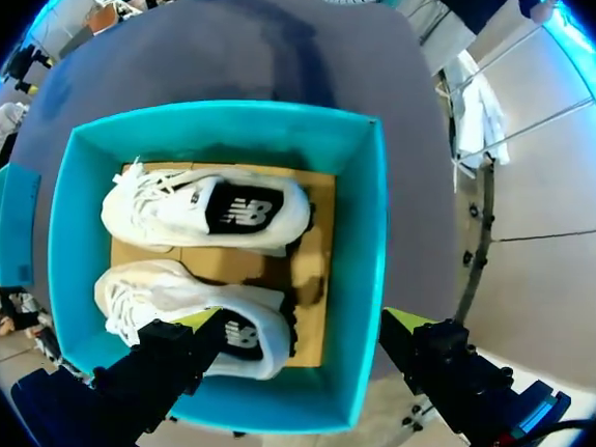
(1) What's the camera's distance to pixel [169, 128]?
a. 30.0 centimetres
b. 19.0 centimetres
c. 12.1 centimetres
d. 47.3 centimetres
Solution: b.
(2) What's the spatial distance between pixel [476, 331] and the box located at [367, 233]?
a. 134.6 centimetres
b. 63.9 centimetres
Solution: a.
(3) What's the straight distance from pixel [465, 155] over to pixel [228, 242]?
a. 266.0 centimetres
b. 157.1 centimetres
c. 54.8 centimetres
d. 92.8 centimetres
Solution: b.
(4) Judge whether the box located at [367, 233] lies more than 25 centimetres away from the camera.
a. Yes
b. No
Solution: b.
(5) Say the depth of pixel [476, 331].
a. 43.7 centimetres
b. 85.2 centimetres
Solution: b.
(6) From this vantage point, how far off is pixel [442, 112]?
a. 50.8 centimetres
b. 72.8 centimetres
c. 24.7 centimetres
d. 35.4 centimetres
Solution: d.
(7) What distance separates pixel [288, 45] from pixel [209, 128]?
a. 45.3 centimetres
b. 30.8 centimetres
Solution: b.
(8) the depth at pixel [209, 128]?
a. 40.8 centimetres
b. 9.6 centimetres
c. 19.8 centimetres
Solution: c.
